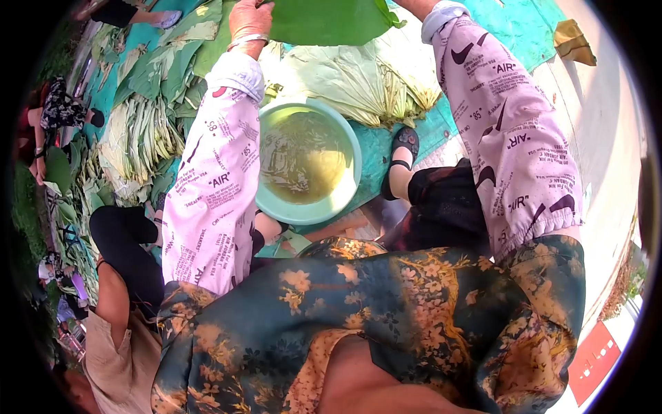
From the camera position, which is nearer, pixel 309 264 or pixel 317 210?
pixel 309 264

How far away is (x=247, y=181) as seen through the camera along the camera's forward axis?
0.799 ft

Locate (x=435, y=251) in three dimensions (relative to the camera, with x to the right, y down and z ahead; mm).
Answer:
(114, 50, 209)

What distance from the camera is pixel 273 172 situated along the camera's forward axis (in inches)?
24.41

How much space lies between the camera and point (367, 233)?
71.7 cm

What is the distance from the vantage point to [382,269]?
0.766 feet

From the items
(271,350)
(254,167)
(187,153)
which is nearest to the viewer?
(271,350)

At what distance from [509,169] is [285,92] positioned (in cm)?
56.1

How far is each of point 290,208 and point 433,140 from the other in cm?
51.1

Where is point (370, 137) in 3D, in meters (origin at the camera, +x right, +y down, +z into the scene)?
(0.118, -0.209, 0.621)

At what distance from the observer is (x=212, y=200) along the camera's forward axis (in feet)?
0.66

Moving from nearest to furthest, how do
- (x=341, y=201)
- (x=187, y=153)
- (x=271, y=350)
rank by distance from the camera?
(x=271, y=350)
(x=187, y=153)
(x=341, y=201)

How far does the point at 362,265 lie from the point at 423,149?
521 millimetres

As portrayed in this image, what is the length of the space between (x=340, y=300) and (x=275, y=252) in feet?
1.86

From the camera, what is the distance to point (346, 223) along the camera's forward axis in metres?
0.69

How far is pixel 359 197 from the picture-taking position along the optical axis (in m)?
0.65

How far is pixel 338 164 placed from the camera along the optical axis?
0.62 metres

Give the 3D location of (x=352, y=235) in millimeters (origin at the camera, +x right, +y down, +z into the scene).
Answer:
(67, 99, 694)

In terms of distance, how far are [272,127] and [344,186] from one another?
0.895 feet

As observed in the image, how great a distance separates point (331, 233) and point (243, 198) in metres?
0.49

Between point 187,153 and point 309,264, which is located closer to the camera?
point 187,153

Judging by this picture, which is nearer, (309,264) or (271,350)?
(271,350)

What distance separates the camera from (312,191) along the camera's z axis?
65.8 cm
